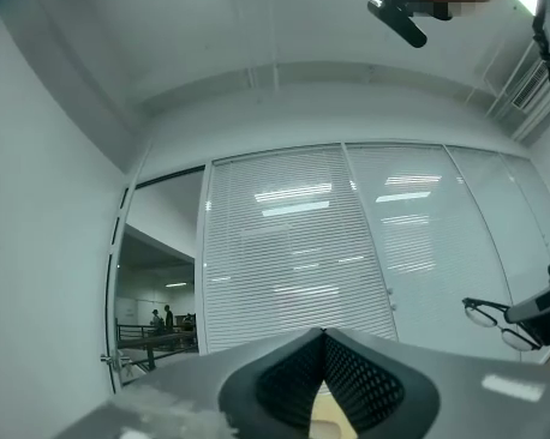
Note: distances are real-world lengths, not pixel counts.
Find the distance between pixel <222, 133> and pixel <284, 98>.
0.78m.
How far away from the viewer does pixel <299, 186> sit?
1.31m.
How far off is pixel <222, 133> from whoever took this picture?
1.66m.
